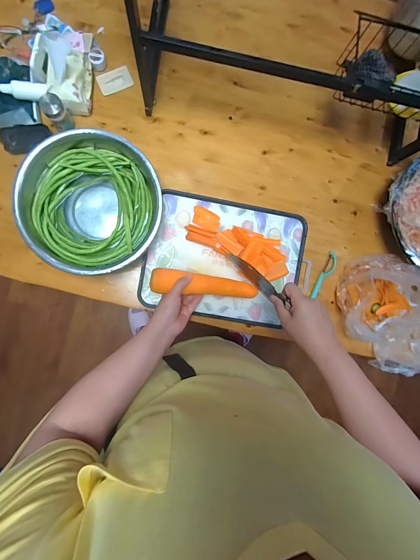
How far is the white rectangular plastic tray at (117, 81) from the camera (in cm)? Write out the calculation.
Edge pixels: (99, 87), (130, 75)
Physical span ≈ 8.3 cm
Apparent span = √((130 − 99)² + (87 − 75)²) = 33 px
Focal length ≈ 260 px
Distance = focal length × physical span ÷ apparent span = 260 × 8.3 ÷ 33 = 65.4 cm
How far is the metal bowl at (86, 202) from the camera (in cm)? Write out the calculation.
Edge pixels: (12, 202), (162, 202)
Physical span ≈ 33.5 cm
Apparent span = 162 − 12 = 150 px
Distance = focal length × physical span ÷ apparent span = 260 × 33.5 ÷ 150 = 58.1 cm
